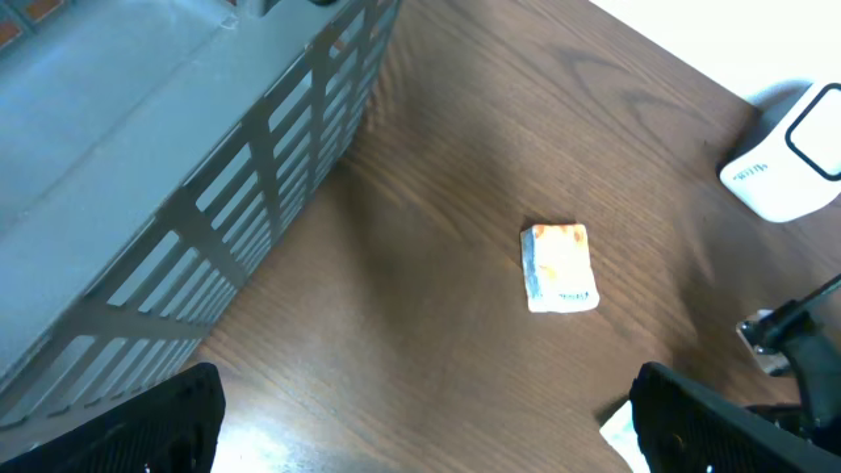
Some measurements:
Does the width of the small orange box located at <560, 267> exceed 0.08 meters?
no
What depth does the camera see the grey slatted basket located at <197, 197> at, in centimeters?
13.3
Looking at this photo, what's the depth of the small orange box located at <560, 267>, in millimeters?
367
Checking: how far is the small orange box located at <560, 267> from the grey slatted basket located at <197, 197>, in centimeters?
30.2
